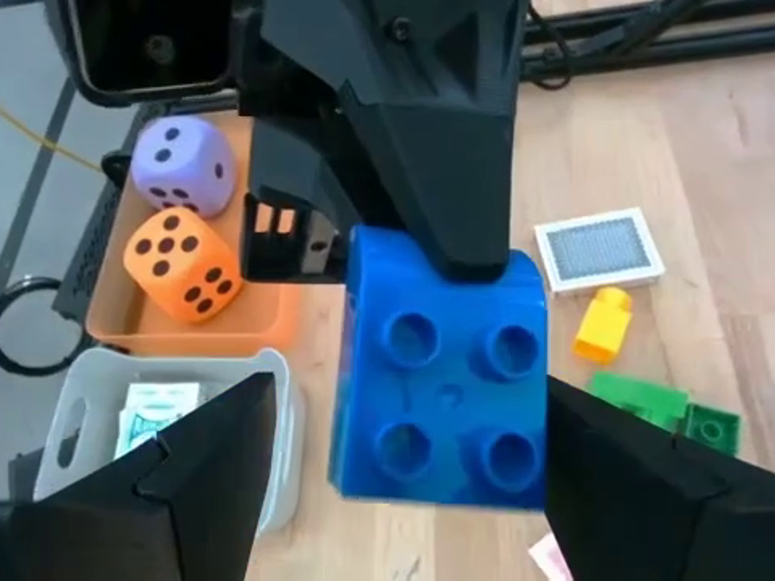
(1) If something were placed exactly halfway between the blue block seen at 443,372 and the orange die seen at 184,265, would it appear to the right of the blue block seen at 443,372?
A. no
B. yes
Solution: A
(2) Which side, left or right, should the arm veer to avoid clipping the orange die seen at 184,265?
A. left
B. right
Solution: B
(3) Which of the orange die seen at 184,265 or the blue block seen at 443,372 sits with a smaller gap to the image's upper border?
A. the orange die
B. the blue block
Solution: A
